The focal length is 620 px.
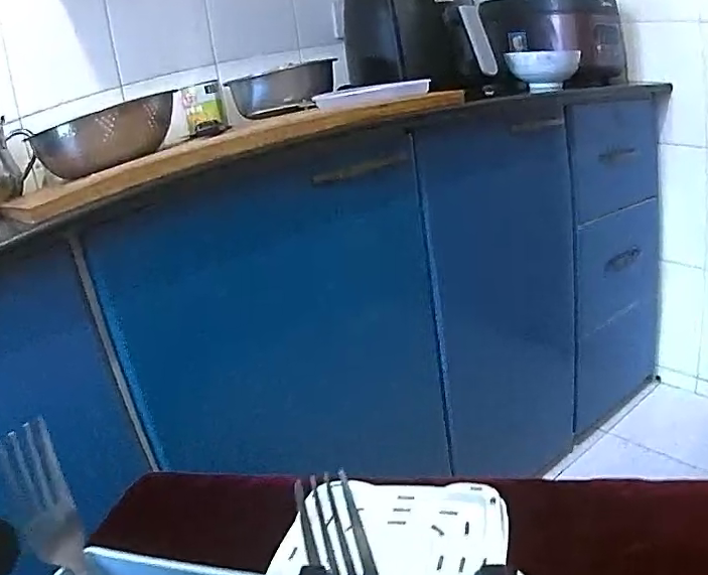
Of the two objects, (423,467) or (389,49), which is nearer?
(423,467)

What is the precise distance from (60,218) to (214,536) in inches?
13.70

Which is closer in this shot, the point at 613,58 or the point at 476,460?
the point at 476,460

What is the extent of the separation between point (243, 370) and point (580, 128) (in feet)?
2.57

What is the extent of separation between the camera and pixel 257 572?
385 mm

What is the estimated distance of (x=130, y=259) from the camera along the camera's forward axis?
25.28 inches

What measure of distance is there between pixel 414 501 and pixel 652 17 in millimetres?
1376

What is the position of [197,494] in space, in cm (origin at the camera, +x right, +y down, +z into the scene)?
(-13.4, 16.9, 48.7)

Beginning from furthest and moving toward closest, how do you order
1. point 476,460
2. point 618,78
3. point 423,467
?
1. point 618,78
2. point 476,460
3. point 423,467

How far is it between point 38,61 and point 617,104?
1119 millimetres

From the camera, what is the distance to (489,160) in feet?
3.18

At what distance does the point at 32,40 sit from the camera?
960mm

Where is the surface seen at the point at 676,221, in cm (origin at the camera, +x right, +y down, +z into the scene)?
(77.3, -19.6, 136.7)

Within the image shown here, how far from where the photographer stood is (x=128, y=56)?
3.546ft

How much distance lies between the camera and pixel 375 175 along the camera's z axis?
83.2cm

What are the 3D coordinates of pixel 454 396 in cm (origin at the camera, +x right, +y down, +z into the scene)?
(16.8, 18.0, 101.4)

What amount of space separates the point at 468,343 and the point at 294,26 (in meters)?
0.80

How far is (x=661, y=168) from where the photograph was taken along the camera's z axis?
1.36 metres

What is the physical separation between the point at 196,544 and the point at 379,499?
194 millimetres

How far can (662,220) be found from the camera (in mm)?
1394

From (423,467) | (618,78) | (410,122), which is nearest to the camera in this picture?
(410,122)

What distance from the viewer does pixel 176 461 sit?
2.329ft

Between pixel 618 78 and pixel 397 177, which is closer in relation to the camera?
pixel 397 177
